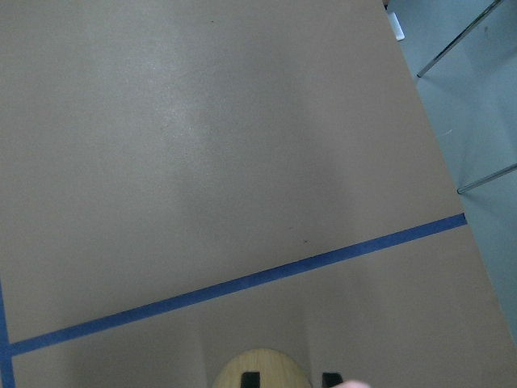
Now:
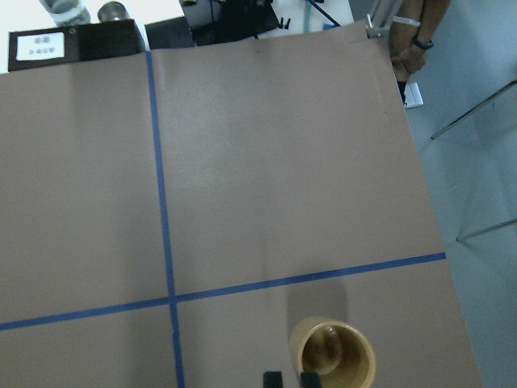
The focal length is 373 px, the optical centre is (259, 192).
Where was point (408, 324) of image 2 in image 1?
[415, 344]
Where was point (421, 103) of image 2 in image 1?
[402, 36]
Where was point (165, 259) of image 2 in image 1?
out of view
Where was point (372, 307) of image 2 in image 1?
[352, 322]
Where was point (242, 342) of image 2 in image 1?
out of view
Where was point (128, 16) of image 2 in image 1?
out of view
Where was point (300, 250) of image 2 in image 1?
[221, 239]
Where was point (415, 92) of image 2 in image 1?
[394, 24]
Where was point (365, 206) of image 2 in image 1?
[324, 152]
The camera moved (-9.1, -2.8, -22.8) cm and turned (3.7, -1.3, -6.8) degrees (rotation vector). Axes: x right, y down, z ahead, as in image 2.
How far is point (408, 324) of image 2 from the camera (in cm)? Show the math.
In image 1: (415, 344)
Lens distortion: small
With the camera's turn undone = (415, 344) rotated by (-3.7, 1.3, 6.8) degrees = (409, 393)
Disparity in y = 393 - 324 = 69 px
Pixels from centre = 393 - 192 = 201 px
Depth = (focal length * move down - pixels from centre * move ahead) / disparity = (373 * (-2.8) - 201 * (-22.8)) / 69 = (-1044.4 - (-4582.8)) / 69 = 3538.4 / 69 = 51.3 cm
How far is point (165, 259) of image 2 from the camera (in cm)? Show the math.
In image 1: out of view, so can't triangulate
Depth ~ 53.4 cm
